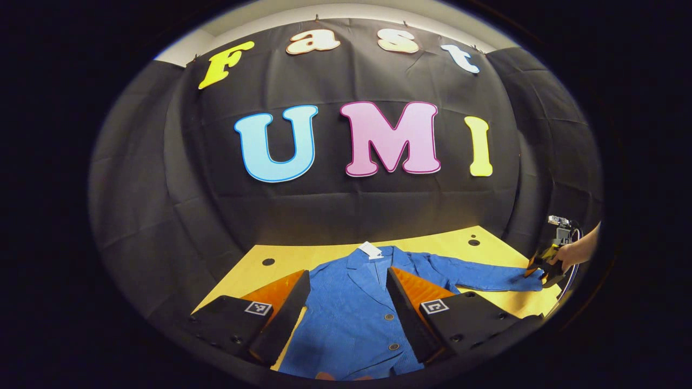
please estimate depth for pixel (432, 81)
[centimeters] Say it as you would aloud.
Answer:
Fifty centimetres.
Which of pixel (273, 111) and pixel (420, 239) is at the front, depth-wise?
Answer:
Pixel (273, 111).
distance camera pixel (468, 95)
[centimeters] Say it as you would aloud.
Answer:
Forty-eight centimetres.
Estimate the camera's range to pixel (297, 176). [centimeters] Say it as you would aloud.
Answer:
Sixty-three centimetres.
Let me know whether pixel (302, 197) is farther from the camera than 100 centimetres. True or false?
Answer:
False.
